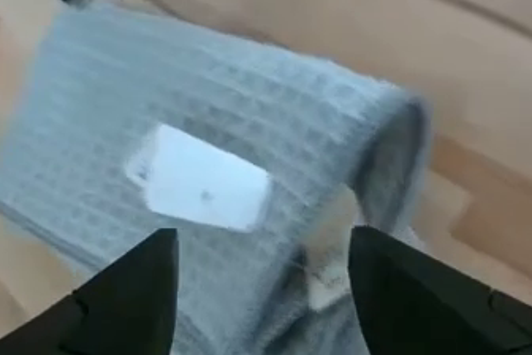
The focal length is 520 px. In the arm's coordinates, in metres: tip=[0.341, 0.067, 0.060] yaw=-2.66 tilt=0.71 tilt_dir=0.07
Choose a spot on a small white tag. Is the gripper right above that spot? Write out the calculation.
Small white tag: at (198, 183)
Spot straight below the gripper: (344, 232)
Gap right in the picture ≈ -0.038 m
Gap up in the picture ≈ 0.012 m
Picture right, in the arm's axes = (cos(yaw), sin(yaw)) = (cos(-2.66), sin(-2.66)) = (-0.886, -0.463)
Picture up, in the arm's axes = (-sin(yaw), cos(yaw)) = (0.463, -0.886)
Move = gap right × picture right + gap up × picture up = -0.038 × (-0.886, -0.463) + 0.012 × (0.463, -0.886) = (0.039, 0.007) m
New position = tip + move = (0.341, 0.067) + (0.039, 0.007) = (0.380, 0.074) m
Distance to move = √(0.039² + 0.007²) = 0.040 m
Lined up (within 0.02 m)? 0.040 ≥ 0.02, so no
